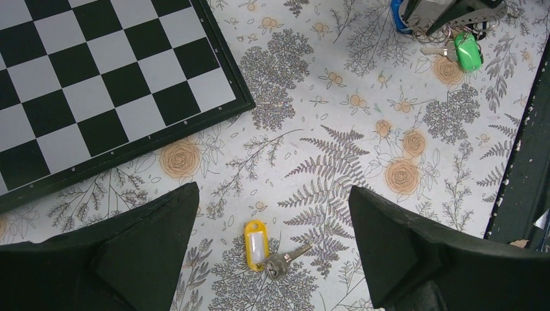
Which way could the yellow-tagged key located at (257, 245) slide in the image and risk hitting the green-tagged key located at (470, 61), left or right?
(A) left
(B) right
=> (B)
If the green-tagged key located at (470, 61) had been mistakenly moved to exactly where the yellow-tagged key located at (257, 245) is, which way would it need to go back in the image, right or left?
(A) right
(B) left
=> (A)
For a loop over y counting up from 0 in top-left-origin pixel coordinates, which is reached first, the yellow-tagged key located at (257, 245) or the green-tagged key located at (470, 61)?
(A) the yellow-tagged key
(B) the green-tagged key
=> (B)
